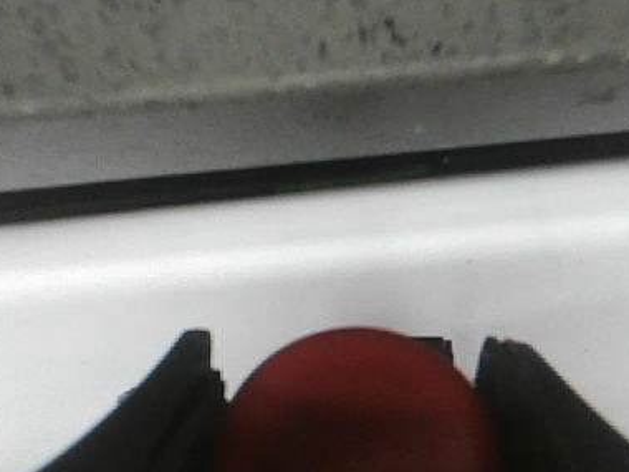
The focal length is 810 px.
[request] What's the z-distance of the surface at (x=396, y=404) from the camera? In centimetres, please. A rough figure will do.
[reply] Depth: 10 cm.
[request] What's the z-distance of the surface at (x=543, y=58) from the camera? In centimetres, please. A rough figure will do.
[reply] Depth: 13 cm.
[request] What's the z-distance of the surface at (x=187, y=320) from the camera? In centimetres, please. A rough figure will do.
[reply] Depth: 22 cm.
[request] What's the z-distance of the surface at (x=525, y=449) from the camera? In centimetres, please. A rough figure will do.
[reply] Depth: 10 cm.
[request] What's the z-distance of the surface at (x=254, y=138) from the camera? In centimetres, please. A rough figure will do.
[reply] Depth: 15 cm.
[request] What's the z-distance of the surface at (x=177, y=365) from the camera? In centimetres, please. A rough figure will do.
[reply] Depth: 11 cm.
